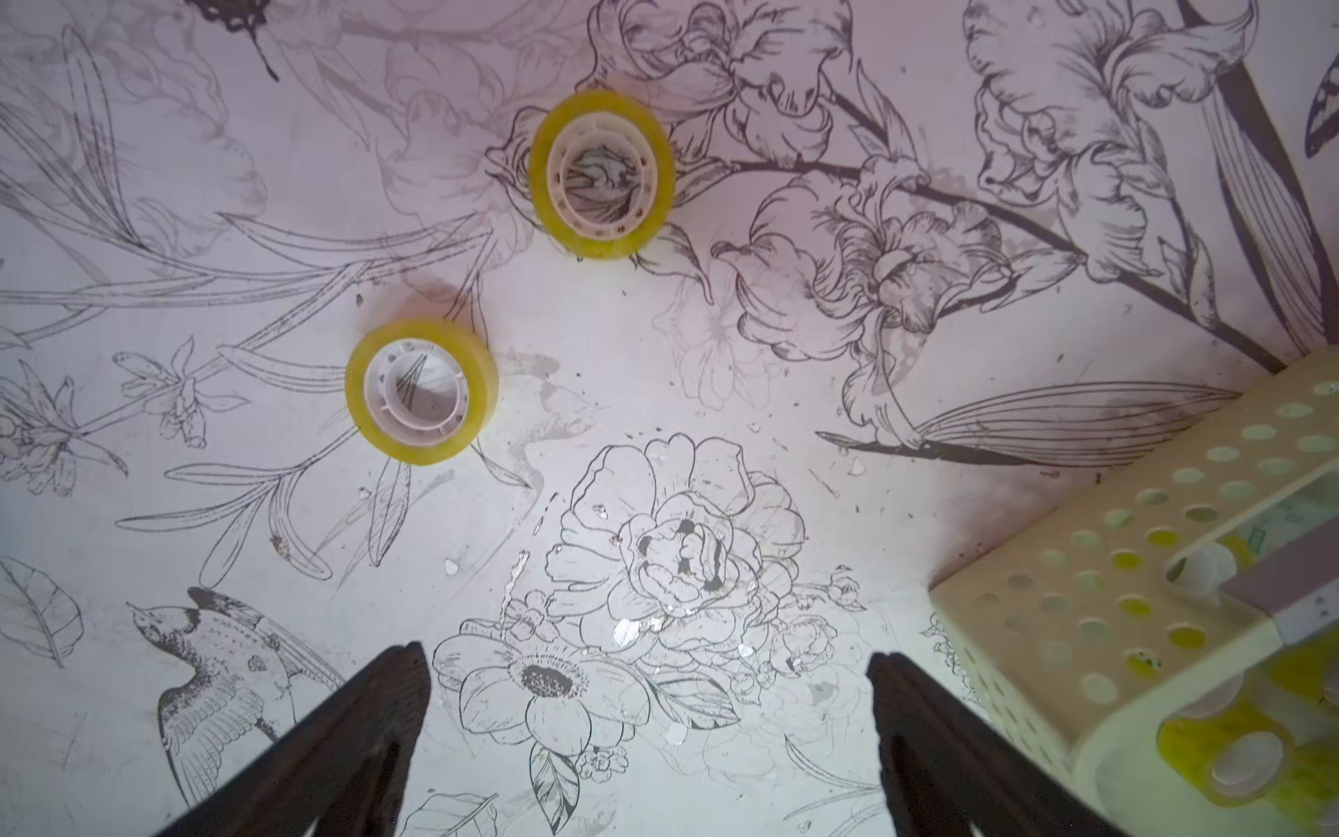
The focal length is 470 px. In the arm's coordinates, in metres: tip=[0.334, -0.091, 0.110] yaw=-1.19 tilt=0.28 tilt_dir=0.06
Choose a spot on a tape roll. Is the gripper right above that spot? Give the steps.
Tape roll: pixel (420, 376)
Spot straight below the gripper: (631, 489)
Gap right in the picture ≈ -0.079 m
Gap up in the picture ≈ 0.045 m
Picture right, in the arm's axes = (cos(yaw), sin(yaw)) = (cos(-1.19), sin(-1.19)) = (0.372, -0.928)
Picture up, in the arm's axes = (-sin(yaw), cos(yaw)) = (0.928, 0.372)
Move = gap right * picture right + gap up * picture up = -0.079 * (0.372, -0.928) + 0.045 * (0.928, 0.372) = (0.012, 0.090) m
Goal = tip + move = (0.334, -0.091) + (0.012, 0.090) = (0.346, -0.001) m
Distance to move = sqrt(0.012^2 + 0.090^2) = 0.091 m
Lined up (within 0.02 m)? 0.091 >= 0.02, so no
